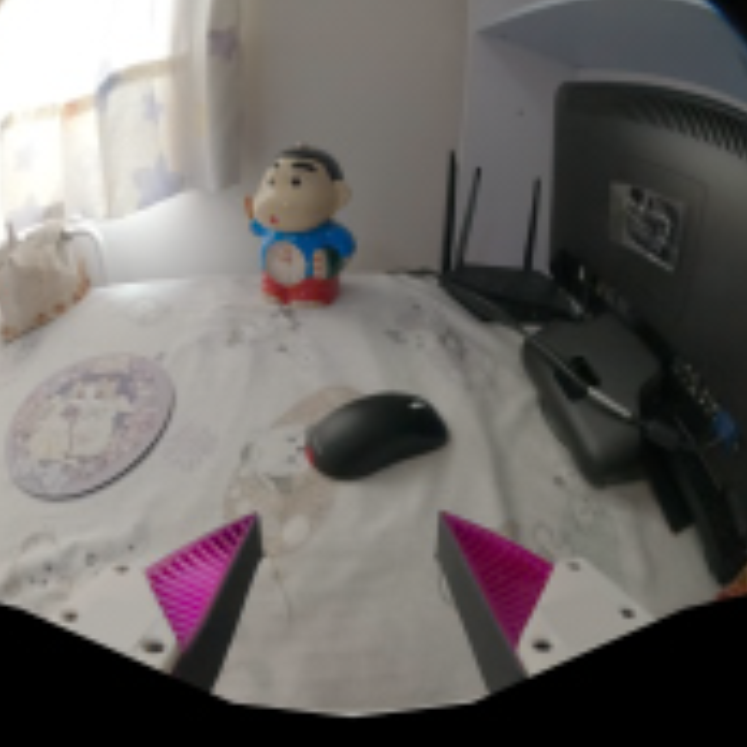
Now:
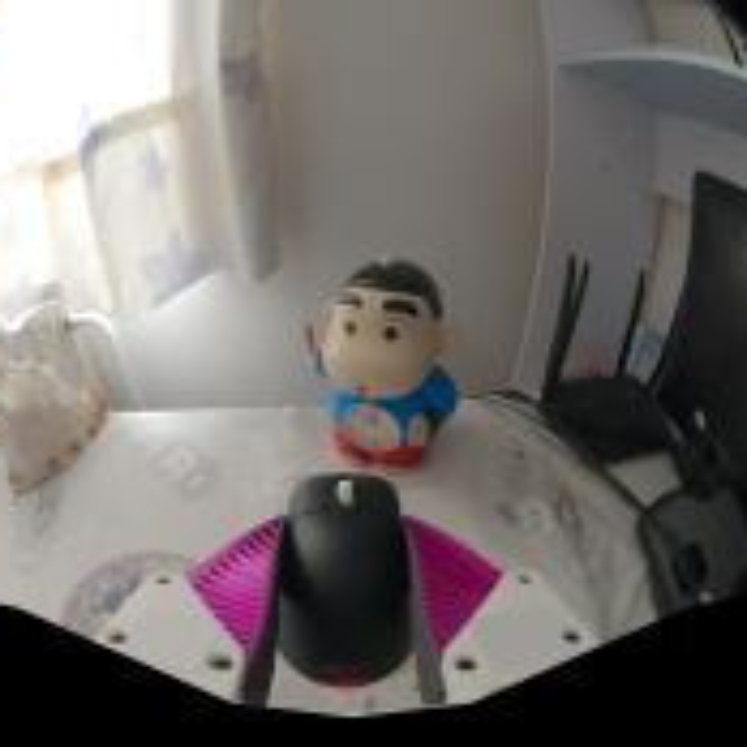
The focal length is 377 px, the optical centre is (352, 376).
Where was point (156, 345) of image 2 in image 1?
[135, 255]
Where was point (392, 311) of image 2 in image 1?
[298, 168]
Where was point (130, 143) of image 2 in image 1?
[137, 87]
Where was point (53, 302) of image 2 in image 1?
[53, 221]
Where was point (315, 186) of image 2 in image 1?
[273, 124]
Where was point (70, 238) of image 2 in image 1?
[79, 159]
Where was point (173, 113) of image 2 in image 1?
[170, 69]
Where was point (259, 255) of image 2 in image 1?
[223, 170]
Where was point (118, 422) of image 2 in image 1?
[97, 293]
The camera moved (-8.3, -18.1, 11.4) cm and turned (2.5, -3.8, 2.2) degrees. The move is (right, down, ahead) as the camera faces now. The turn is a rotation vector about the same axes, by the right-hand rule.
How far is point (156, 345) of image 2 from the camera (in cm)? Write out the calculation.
In image 1: (135, 255)
Lens distortion: too large to triangulate
Depth by eye ≈ 72.9 cm
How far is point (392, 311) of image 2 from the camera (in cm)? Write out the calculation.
In image 1: (298, 168)
Lens distortion: too large to triangulate
Depth by eye ≈ 31.3 cm
